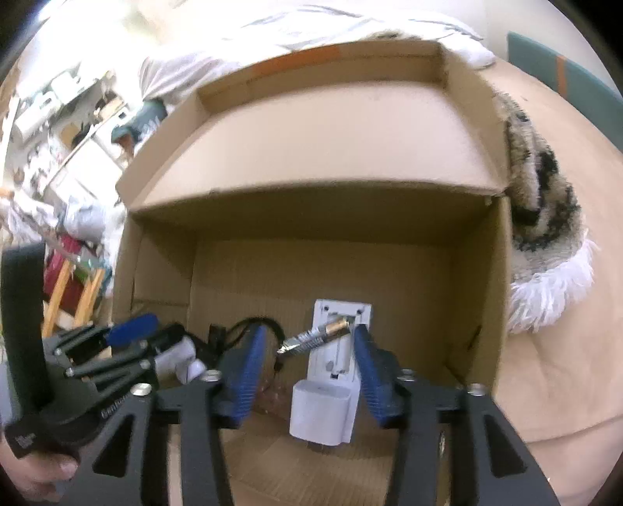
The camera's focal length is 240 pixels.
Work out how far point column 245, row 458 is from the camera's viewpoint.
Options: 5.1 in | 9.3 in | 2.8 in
5.1 in
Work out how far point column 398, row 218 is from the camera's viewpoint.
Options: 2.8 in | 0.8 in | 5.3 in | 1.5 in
5.3 in
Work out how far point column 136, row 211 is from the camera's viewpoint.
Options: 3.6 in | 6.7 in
6.7 in
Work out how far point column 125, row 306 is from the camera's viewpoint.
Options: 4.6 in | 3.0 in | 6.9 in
6.9 in
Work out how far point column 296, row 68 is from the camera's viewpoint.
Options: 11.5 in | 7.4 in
7.4 in
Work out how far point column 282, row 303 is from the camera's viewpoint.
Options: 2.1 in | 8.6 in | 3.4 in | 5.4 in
8.6 in
